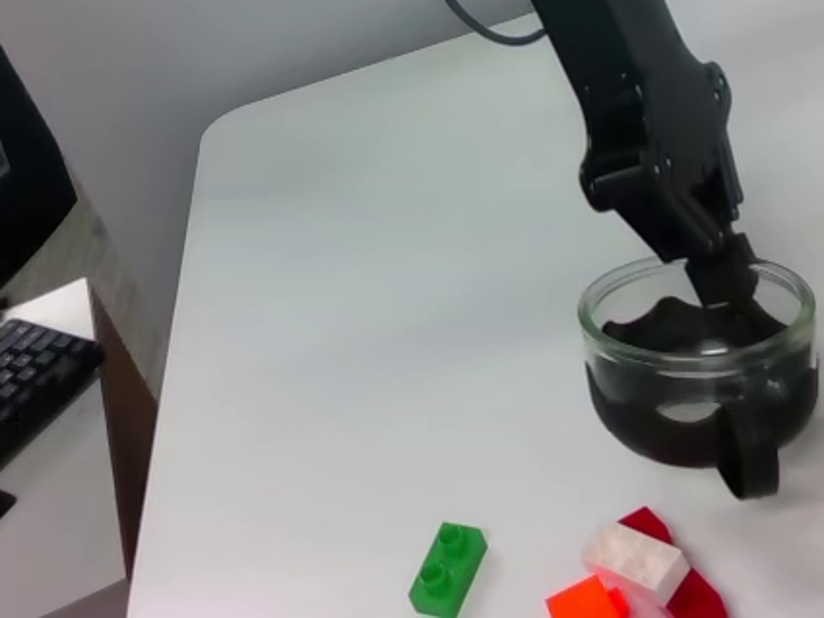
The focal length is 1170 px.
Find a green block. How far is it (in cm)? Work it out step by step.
Position in the image: (446, 570)
Edges: (425, 559), (472, 581)
Span in pixels = √((472 - 425)² + (581 - 559)²) = 52 px
Physical span ≈ 1.8 cm
Depth = focal length × physical span / span in pixels = 1170 × 1.8 / 52 = 40.5 cm
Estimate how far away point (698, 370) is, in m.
0.359
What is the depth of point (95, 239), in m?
2.241
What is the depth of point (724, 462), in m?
0.367
